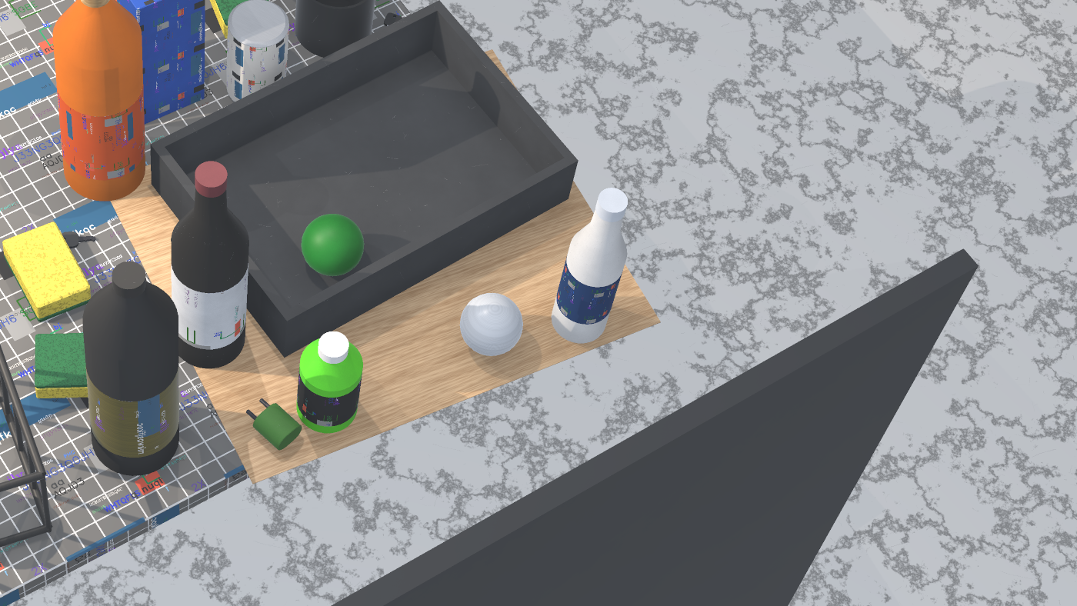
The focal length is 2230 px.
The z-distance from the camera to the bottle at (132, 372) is 207 cm.
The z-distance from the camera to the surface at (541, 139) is 245 cm.
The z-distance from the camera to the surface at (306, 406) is 227 cm.
